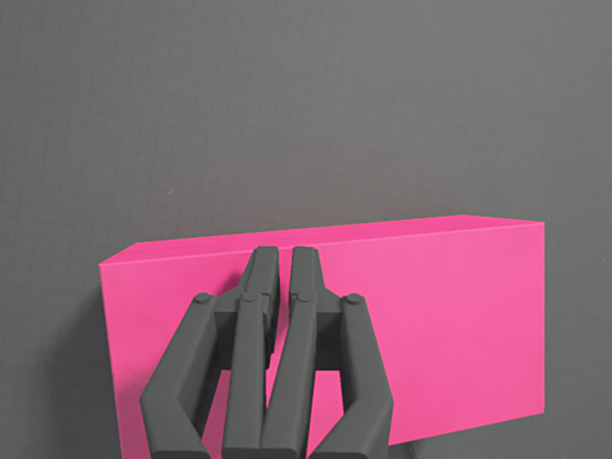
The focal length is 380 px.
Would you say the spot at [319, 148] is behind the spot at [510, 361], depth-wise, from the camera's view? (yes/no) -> Yes.
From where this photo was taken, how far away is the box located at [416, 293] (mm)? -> Approximately 183 mm.
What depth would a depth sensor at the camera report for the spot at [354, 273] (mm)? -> Approximately 175 mm.
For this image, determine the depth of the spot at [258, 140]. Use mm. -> Approximately 229 mm.
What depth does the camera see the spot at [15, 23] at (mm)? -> Approximately 198 mm.
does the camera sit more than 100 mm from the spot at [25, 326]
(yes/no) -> Yes.
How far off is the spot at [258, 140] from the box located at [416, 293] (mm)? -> Approximately 126 mm.
